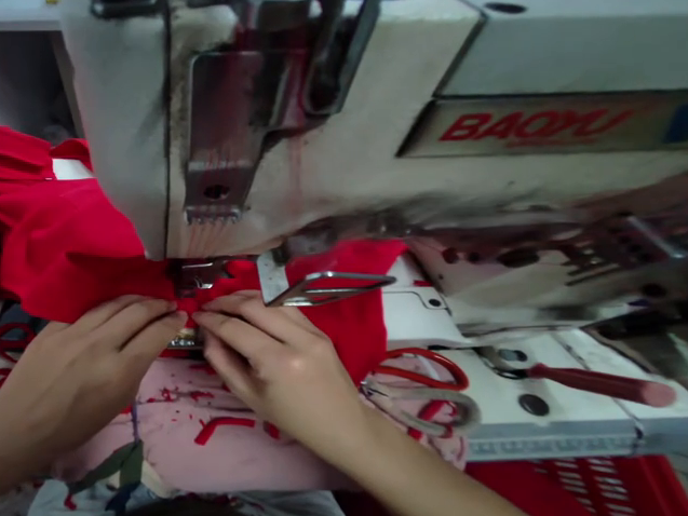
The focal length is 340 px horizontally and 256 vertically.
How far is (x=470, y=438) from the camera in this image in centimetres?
37.9

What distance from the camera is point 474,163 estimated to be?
0.134 meters

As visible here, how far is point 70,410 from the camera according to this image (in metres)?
0.121

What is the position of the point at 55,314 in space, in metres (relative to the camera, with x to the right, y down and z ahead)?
(-0.156, 0.043, 0.149)

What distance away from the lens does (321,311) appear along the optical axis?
10.43 inches

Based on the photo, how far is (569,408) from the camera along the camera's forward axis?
1.448ft

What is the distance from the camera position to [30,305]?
0.146m

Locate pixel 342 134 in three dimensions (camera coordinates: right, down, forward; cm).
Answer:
(-0.1, -4.4, 10.5)

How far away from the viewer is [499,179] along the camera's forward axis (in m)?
0.146

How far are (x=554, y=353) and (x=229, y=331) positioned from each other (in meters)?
0.386

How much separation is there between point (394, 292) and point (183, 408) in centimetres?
21.4

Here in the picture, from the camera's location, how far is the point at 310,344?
0.197m

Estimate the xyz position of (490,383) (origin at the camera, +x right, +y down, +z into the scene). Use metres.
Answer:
(0.129, 0.164, 0.429)

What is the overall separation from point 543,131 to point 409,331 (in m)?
0.207

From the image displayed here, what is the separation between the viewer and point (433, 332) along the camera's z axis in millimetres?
307
